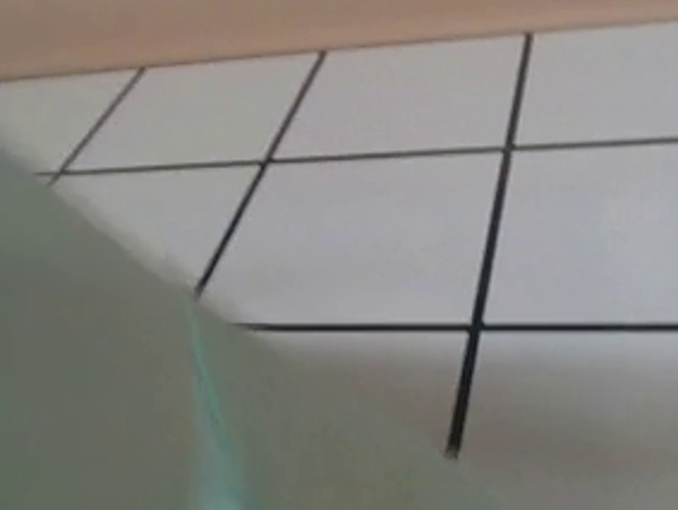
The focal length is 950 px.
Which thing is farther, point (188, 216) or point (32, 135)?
point (32, 135)

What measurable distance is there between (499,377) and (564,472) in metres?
0.039

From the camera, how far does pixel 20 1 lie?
53.6cm

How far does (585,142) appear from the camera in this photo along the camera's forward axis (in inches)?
13.94

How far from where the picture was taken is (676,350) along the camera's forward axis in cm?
26.2

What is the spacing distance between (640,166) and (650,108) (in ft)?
0.130

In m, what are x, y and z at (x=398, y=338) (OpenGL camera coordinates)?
(0.019, -0.026, -0.290)

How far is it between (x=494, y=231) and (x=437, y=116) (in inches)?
3.43

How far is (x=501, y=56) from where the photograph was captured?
1.386 feet

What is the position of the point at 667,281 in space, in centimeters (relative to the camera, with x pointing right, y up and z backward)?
(10.0, -0.8, -28.5)

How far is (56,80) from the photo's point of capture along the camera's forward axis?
51.0 centimetres

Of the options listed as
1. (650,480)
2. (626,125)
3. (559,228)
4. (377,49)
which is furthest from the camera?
(377,49)

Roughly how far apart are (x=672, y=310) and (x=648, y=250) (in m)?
0.029

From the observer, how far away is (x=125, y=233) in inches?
14.65

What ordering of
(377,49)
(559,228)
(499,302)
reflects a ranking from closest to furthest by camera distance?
(499,302) → (559,228) → (377,49)

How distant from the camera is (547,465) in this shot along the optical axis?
240 millimetres

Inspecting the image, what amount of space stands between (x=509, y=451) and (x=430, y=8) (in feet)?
0.947

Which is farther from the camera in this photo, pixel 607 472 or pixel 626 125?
pixel 626 125

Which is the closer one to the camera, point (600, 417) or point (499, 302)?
point (600, 417)

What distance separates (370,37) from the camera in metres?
0.493

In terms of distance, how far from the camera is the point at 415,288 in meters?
0.307

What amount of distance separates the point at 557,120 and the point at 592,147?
0.026 meters

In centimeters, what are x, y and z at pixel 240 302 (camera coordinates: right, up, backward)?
(-3.3, -1.6, -32.2)
